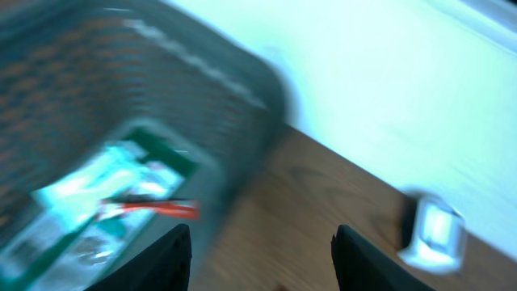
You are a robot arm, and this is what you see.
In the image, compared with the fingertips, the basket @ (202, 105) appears higher.
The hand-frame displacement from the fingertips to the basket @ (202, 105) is 0.089 m left, 0.050 m down and 0.319 m forward.
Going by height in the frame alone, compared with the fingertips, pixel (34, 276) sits lower.
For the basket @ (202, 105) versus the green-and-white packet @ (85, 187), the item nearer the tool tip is the basket.
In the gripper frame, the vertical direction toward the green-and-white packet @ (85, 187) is down.
